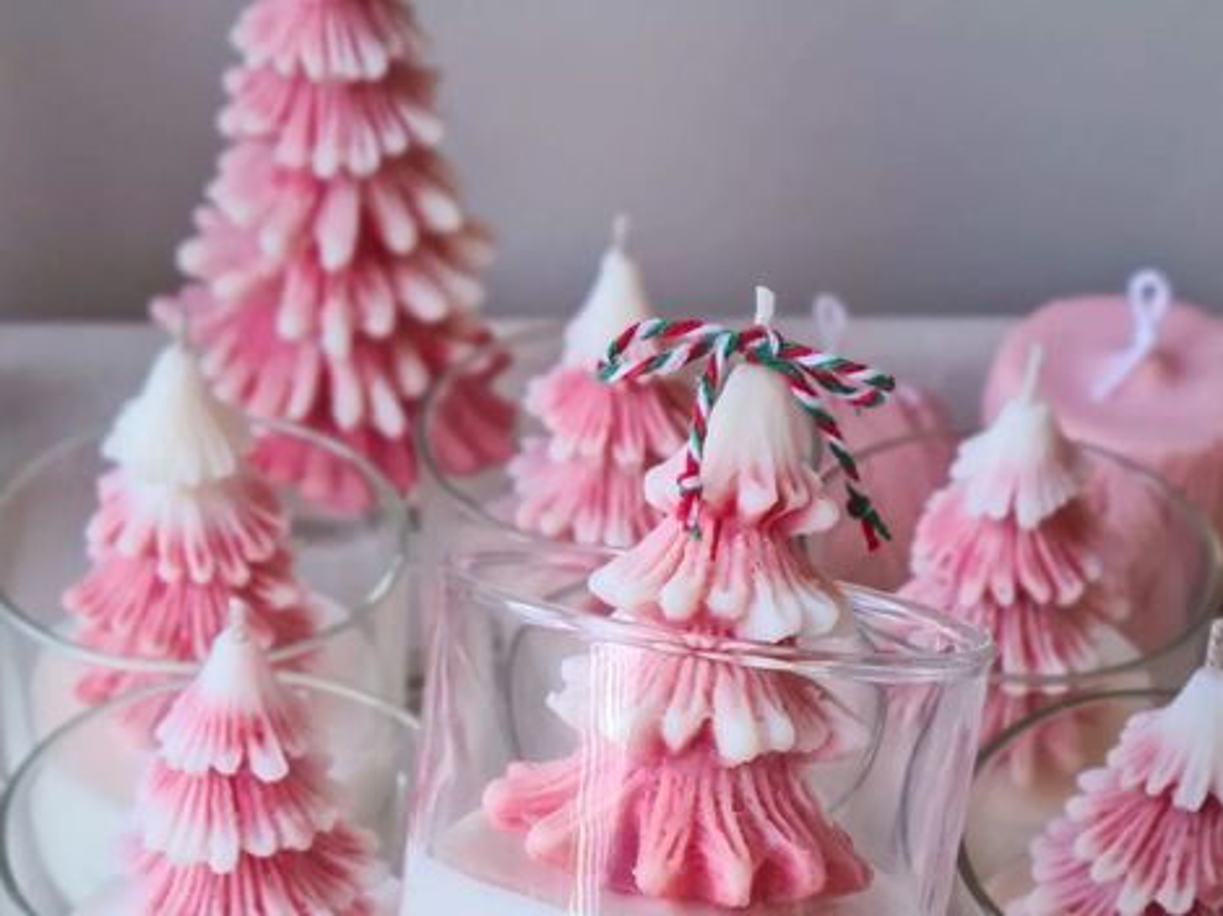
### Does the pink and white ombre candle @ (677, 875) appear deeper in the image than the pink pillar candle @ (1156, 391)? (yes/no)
no

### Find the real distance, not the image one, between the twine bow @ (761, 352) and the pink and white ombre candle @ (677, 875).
approximately 7.3 cm

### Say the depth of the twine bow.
approximately 47.6 cm

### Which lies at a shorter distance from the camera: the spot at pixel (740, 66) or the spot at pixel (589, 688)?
the spot at pixel (589, 688)

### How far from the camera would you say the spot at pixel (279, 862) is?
approximately 57.7 cm

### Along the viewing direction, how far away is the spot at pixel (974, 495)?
approximately 64.7 cm

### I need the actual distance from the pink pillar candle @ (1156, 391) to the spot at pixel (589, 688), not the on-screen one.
approximately 28.8 cm

